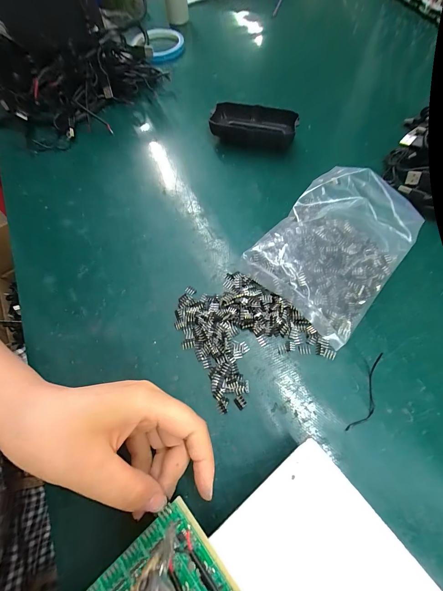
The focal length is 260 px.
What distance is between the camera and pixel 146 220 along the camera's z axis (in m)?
0.299

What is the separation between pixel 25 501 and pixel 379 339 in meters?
0.355

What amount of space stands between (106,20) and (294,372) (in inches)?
20.71

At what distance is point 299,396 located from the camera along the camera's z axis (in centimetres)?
21.5

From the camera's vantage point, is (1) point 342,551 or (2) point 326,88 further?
(2) point 326,88

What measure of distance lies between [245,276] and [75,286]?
0.575 feet

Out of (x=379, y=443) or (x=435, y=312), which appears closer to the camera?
(x=379, y=443)

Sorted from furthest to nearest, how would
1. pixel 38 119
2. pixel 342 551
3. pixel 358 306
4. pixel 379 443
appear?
pixel 38 119 → pixel 358 306 → pixel 379 443 → pixel 342 551

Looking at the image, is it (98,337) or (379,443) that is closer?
(379,443)

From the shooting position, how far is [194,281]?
262 millimetres

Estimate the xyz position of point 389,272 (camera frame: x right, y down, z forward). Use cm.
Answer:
(16.4, -2.2, 25.2)

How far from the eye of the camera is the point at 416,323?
0.239 m

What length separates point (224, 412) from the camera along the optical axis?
21.2cm

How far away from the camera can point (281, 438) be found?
203mm

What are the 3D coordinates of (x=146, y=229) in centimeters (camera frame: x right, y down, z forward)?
(-8.5, -7.5, 29.3)

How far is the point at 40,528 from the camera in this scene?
0.245 m

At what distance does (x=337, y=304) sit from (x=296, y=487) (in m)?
0.149

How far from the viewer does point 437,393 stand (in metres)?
0.213

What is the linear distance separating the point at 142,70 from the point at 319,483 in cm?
53.7

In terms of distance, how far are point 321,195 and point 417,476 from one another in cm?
26.2

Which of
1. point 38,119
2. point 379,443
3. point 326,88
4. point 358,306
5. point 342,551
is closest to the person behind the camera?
point 342,551

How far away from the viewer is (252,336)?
23.7 centimetres

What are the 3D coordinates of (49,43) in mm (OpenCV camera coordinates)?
(-223, -327, 334)
